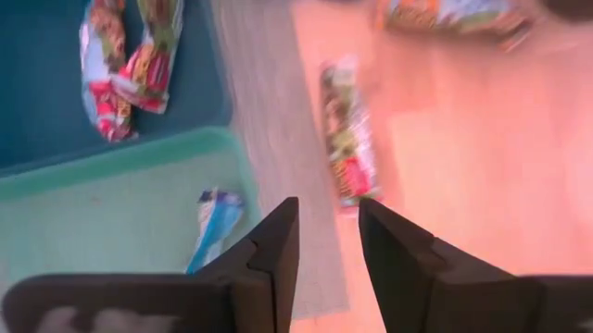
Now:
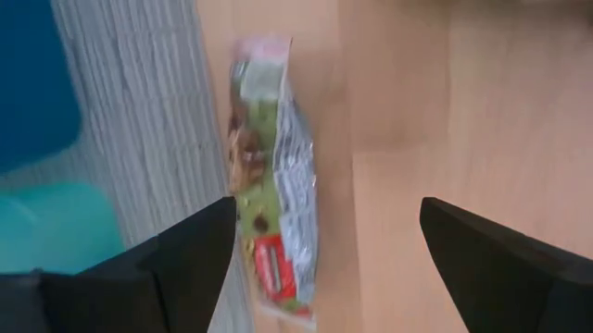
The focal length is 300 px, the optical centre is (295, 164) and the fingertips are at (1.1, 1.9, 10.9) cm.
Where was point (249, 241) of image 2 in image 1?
[340, 162]
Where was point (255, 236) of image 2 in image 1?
[343, 158]
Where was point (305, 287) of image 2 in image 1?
[374, 188]
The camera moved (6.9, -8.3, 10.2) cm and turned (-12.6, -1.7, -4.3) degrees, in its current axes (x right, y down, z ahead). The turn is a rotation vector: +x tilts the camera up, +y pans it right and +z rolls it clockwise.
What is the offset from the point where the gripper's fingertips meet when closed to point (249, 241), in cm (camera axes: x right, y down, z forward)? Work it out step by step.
In image 1: (340, 162)
Lens distortion: small
Corrected for the turn = (340, 162) rotated by (12.6, 1.7, 4.3) degrees = (353, 99)
Parallax in y = 99 - 241 = -142 px
Pixels from centre = 99 - 164 = -65 px
Depth = (focal length · move down - pixels from centre · move ahead) / parallax = (300 · (-8.3) - (-65) · 10.2) / (-142) = (-2490 - (-663)) / (-142) = -1827 / (-142) = 12.9 cm
Right of the camera = (x - centre x) · depth / focal length = (249 - 295) · 12.9 / 300 = -2.0 cm
Down from the camera = (y - centre y) · depth / focal length = (241 - 164) · 12.9 / 300 = 3.3 cm
From the fingertips = (right, down, depth) - fingertips = (-2.0, 3.3, 12.9) - (1.1, 1.9, 10.9) = (-3.1, 1.4, 2.0) cm
Between the fingers? no
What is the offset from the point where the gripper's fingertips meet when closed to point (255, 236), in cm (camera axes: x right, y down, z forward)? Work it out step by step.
In image 1: (343, 158)
Lens distortion: small
Corrected for the turn = (343, 158) rotated by (12.6, 1.7, 4.3) degrees = (357, 95)
Parallax in y = 95 - 236 = -141 px
Pixels from centre = 95 - 164 = -69 px
Depth = (focal length · move down - pixels from centre · move ahead) / parallax = (300 · (-8.3) - (-69) · 10.2) / (-141) = (-2490 - (-703.8)) / (-141) = -1786.2 / (-141) = 12.7 cm
Right of the camera = (x - centre x) · depth / focal length = (255 - 295) · 12.7 / 300 = -1.7 cm
Down from the camera = (y - centre y) · depth / focal length = (236 - 164) · 12.7 / 300 = 3.0 cm
From the fingertips = (right, down, depth) - fingertips = (-1.7, 3.0, 12.7) - (1.1, 1.9, 10.9) = (-2.8, 1.1, 1.8) cm
Between the fingers? maybe
